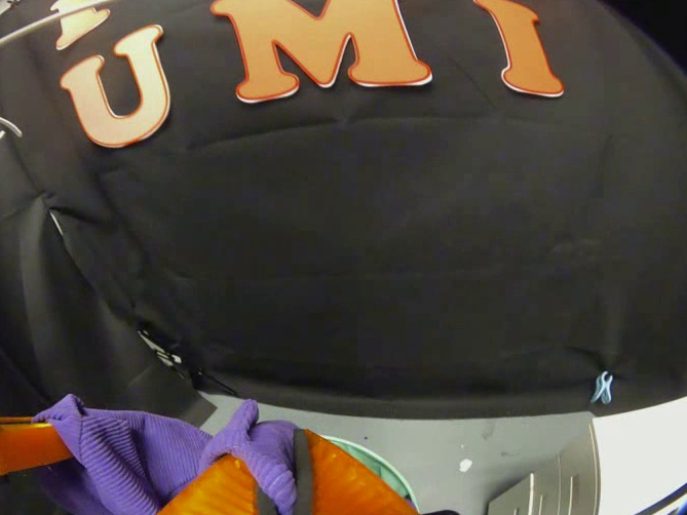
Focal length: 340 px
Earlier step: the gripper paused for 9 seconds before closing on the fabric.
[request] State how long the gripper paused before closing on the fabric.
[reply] The gripper paused for 9 seconds.
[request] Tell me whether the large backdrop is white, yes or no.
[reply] No, the large backdrop is black.
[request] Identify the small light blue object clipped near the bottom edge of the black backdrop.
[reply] It looks like a clothespin.
[request] distance camera the garment seen at (131, 458)
[reply] About 9.4 centimetres.
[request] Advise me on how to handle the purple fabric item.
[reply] Keep a gentle but firm grip on the fabric so it doesn't slip or get stretched.
